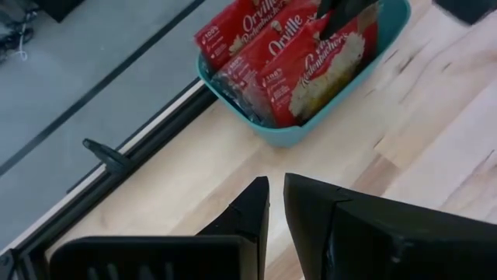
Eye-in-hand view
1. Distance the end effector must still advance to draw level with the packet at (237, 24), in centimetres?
Roughly 19.9 centimetres.
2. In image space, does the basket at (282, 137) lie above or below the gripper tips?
In the 2D image, the basket at (282, 137) is above the gripper tips.
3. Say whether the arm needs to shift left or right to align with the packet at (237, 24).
Easy: left.
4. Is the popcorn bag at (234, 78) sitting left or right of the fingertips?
Pretty sure it's left.
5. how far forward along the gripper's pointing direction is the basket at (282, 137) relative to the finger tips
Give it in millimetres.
Looks like 141 millimetres.
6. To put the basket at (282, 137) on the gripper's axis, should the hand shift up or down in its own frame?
Move down.
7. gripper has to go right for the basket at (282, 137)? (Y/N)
Y
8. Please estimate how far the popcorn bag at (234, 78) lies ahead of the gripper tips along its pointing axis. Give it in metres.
0.184 metres in the pointing direction.
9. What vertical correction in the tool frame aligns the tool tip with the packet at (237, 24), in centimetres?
You'd move 8.3 centimetres up.
